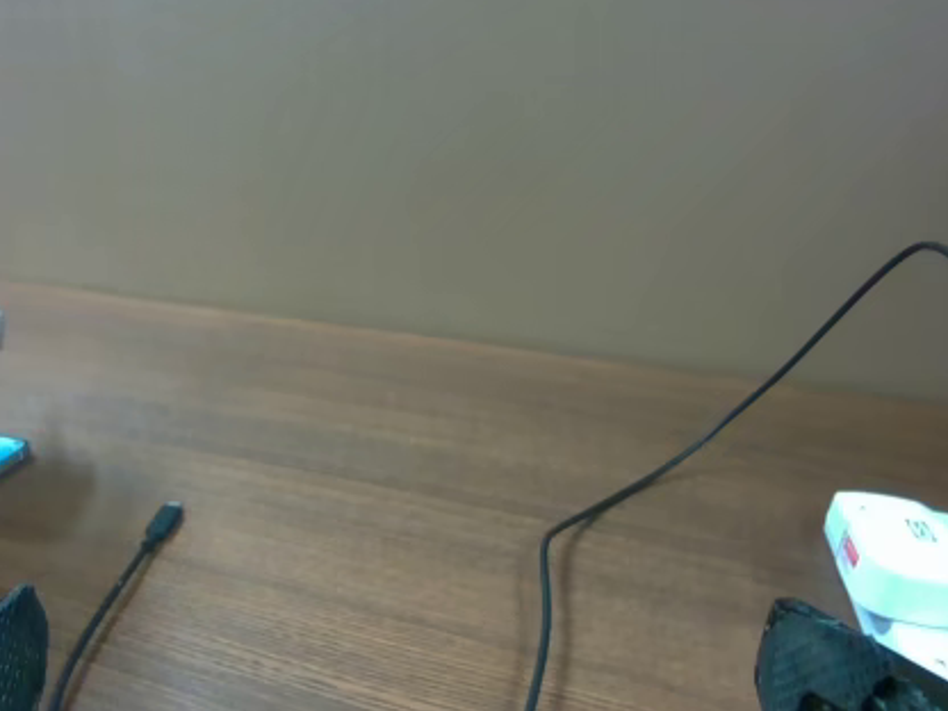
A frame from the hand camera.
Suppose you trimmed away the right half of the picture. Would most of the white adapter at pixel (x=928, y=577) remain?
no
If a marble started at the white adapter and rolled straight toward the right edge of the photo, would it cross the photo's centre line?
no
